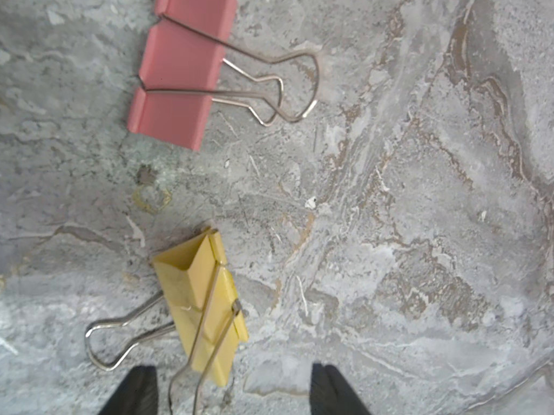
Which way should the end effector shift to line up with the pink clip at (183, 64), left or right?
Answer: left
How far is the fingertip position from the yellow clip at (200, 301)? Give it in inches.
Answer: 1.4
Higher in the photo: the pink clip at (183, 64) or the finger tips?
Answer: the pink clip at (183, 64)
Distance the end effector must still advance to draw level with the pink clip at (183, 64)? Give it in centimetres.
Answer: 6.0
